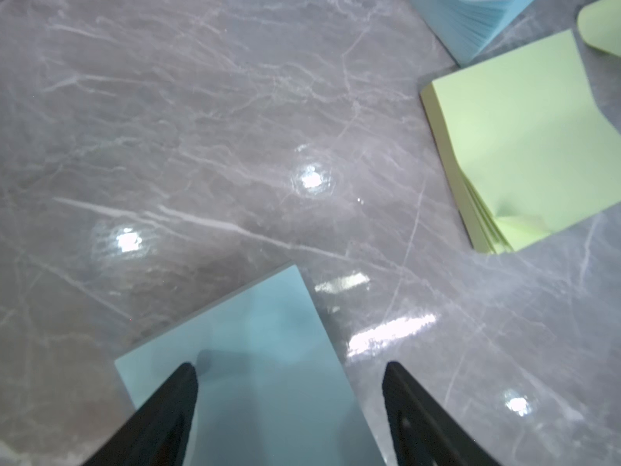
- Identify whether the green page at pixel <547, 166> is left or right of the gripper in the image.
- right
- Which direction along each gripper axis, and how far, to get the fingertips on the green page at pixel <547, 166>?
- 112 mm right / 60 mm up / 51 mm forward
